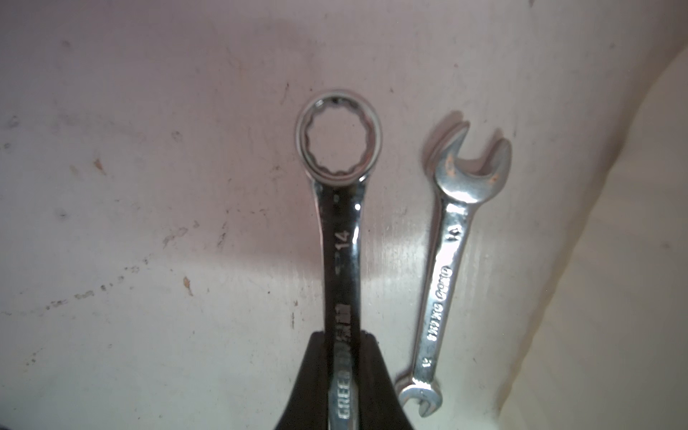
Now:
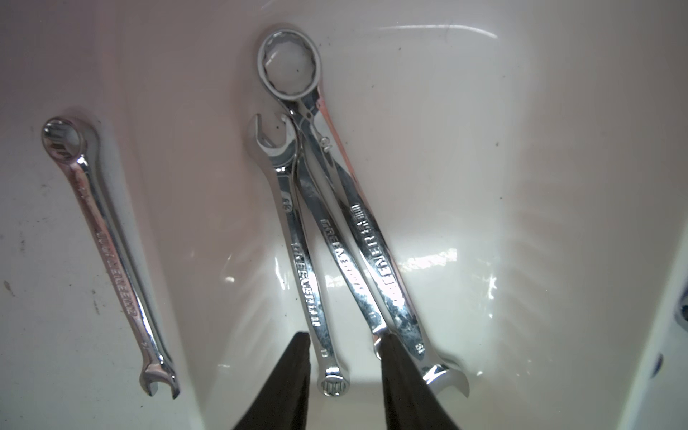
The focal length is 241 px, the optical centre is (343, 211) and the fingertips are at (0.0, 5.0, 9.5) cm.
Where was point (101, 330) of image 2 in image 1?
[289, 345]
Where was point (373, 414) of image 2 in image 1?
out of view
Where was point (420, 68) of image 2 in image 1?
out of view
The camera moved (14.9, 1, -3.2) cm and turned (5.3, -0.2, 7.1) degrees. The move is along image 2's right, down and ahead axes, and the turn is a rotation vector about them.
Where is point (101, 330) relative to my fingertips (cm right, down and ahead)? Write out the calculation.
Same point in image 1: (289, 345)
Lens distortion: small
With the camera's turn undone = (289, 345) rotated by (-5.3, 0.2, -7.1) degrees = (306, 382)
Shift in x = 306 - 101 = 205 px
Pixels from centre = 306 - 343 = -37 px
Depth = (focal length * move right - pixels from centre * move ahead) / shift = (241 * 14.9 - (-37) * (-3.2)) / 205 = (3590.9 - 118.4) / 205 = 3472.5 / 205 = 16.9 cm
Right of the camera ≈ -17.1 cm
Down from the camera ≈ 7.9 cm
Offset = (right, down, depth) - fingertips = (-17.1, 7.9, 16.9) - (0.0, 5.0, 9.5) = (-17.1, 2.9, 7.4) cm
Between the fingers? no
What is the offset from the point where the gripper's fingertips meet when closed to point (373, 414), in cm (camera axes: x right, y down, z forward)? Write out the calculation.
Same point in image 1: out of view, so can't triangulate
Depth by eye ≈ 16.1 cm
Right of the camera ≈ 2.0 cm
Down from the camera ≈ 12.7 cm
Offset = (right, down, depth) - fingertips = (2.0, 12.7, 16.1) - (0.0, 5.0, 9.5) = (2.0, 7.7, 6.6) cm
Between the fingers? no
